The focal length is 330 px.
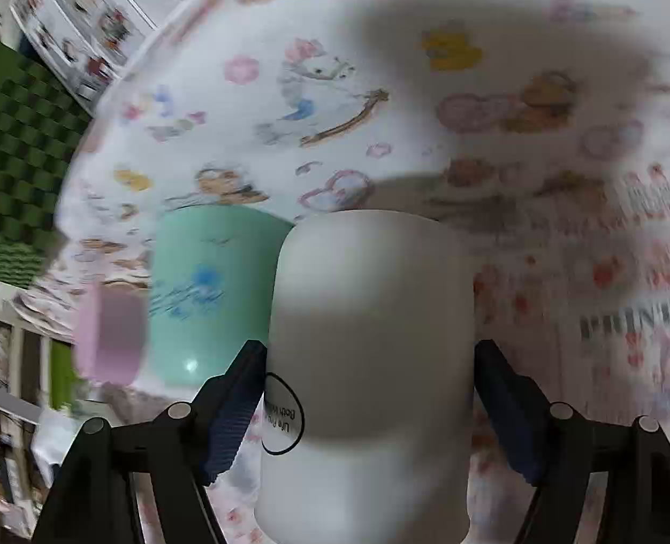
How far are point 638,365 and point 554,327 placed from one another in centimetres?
4.8

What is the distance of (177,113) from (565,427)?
5.57 inches

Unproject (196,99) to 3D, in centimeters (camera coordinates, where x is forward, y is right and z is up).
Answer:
(8.4, -4.4, 5.1)

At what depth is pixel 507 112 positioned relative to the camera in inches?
3.52

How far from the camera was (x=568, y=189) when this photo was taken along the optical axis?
13.3cm

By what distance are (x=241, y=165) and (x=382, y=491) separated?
0.118 m

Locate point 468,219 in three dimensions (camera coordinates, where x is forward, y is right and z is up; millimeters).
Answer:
(163, 70, 28)

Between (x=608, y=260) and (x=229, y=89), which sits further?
(x=608, y=260)

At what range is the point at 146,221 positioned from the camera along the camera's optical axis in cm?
15.9

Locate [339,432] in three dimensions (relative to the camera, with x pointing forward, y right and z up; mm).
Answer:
(77, 0, -41)

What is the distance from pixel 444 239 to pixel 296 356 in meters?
0.057

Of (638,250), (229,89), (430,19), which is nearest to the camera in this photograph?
(430,19)

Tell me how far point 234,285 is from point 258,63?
98mm

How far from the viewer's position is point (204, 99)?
84mm

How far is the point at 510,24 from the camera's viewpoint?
5.6 centimetres

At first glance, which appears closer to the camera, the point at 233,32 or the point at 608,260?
the point at 233,32

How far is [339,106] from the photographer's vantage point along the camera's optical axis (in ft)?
0.301

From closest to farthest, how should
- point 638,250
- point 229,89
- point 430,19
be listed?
point 430,19, point 229,89, point 638,250

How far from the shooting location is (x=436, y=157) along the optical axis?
0.119m

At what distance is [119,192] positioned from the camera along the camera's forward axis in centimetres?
12.9

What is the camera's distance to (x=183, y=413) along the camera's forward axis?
0.074 meters

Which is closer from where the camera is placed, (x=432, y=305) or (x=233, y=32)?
(x=233, y=32)

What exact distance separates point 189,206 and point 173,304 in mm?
47
